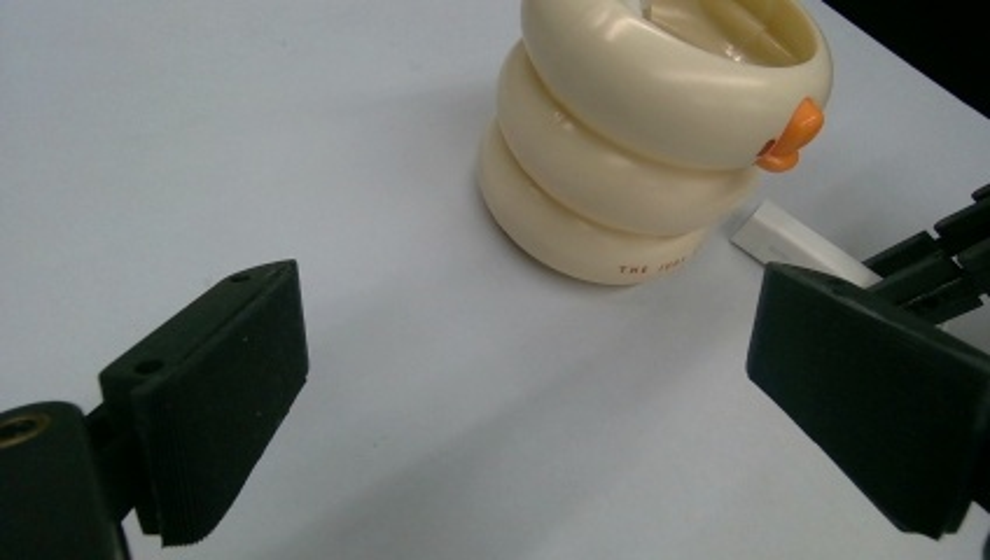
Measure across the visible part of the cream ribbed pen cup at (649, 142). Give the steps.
Real span: about 11.2 cm
Edge pixels: (484, 142), (809, 142)
Apparent span = 809 - 484 = 325 px
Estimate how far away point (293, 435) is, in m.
0.150
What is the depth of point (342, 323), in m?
0.173
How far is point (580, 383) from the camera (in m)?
0.183
